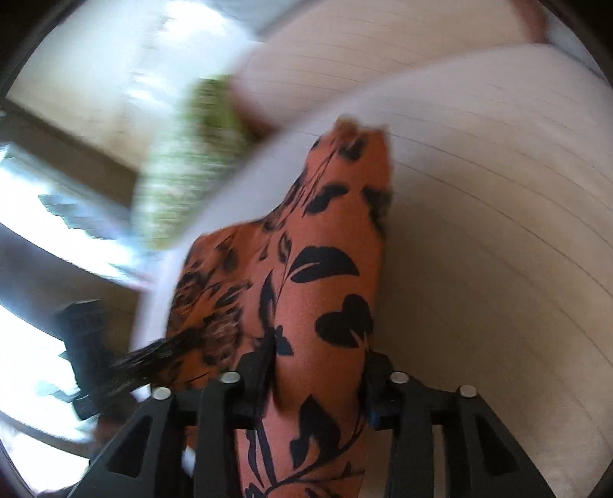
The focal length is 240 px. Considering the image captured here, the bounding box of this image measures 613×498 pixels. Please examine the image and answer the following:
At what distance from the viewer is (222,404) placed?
0.204 ft

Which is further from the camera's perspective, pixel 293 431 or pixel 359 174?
pixel 359 174

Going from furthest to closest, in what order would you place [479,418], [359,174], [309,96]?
1. [309,96]
2. [359,174]
3. [479,418]

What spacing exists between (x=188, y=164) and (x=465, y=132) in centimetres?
60.1

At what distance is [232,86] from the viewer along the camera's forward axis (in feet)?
1.656

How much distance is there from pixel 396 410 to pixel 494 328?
0.319 ft

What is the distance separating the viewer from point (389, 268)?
18.0 cm

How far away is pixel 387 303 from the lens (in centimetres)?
16.9

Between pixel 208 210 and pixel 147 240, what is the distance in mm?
349

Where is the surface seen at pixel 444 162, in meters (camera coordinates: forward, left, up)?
(0.181, -0.128, 0.099)

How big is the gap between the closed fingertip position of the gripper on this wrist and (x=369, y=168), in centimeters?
10.2

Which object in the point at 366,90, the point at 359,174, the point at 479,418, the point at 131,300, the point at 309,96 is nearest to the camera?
the point at 479,418

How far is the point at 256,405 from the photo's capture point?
0.071 meters

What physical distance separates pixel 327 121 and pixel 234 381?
1.436 feet

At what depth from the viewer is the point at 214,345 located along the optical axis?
19.1 centimetres

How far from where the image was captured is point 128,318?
88.4 cm

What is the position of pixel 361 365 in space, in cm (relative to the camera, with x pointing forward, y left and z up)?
(9.0, -2.2, -4.1)

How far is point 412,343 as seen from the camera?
0.473ft

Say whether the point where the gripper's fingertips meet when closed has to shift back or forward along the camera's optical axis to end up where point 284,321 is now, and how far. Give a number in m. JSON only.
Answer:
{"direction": "back", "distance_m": 0.025}

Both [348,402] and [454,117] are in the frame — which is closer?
[348,402]

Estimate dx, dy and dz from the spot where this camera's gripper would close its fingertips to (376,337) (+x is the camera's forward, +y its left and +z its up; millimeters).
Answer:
(35, -48, -15)

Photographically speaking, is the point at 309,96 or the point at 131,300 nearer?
the point at 309,96

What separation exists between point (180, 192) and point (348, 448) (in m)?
0.685

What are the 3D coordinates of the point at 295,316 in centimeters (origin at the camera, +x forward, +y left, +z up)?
(10.1, 0.6, -2.1)

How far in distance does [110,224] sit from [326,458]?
1325 millimetres

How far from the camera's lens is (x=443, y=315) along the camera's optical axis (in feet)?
0.451

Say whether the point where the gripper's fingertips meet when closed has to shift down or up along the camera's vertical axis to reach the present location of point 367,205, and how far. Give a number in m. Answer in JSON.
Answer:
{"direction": "up", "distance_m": 0.070}
